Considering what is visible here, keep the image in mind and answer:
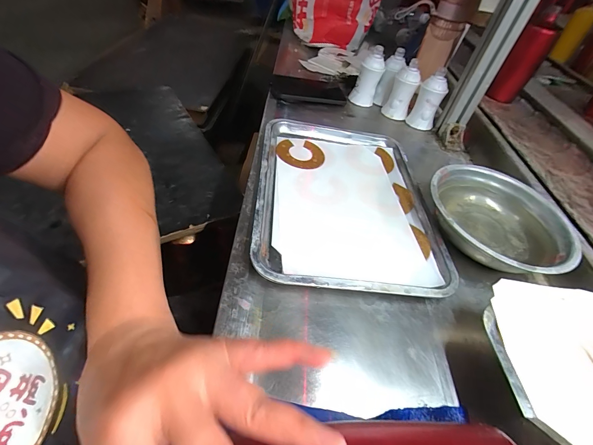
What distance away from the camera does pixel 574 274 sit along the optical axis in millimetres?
366

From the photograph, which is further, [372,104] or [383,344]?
[372,104]

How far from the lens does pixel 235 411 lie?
155mm

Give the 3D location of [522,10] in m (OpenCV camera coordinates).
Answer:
(0.358, -0.338, 0.480)

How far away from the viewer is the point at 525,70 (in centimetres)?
75.3

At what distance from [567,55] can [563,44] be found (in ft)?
0.164

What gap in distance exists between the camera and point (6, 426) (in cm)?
17.4

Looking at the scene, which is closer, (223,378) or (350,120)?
(223,378)

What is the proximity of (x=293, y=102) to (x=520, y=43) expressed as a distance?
0.529 meters

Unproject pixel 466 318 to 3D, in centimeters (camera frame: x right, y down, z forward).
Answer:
(20.3, 11.5, 36.0)

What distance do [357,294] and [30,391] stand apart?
0.945ft

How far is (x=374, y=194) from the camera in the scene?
0.478 m

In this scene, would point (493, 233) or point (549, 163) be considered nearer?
point (493, 233)

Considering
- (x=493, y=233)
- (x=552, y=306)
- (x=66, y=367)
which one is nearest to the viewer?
(x=66, y=367)

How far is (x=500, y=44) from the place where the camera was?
51.3 cm

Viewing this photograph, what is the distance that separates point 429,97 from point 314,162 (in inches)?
12.86

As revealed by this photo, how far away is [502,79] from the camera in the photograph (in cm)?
77.1

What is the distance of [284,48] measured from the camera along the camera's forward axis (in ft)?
3.309

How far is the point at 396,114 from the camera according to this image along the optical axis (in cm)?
68.6

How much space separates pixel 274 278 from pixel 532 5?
23.02 inches

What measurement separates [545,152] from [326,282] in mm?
636

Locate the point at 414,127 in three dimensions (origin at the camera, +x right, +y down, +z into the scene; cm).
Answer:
(26.5, -21.3, 67.9)

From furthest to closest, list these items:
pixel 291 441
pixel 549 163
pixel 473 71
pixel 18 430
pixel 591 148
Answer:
pixel 591 148
pixel 549 163
pixel 473 71
pixel 18 430
pixel 291 441
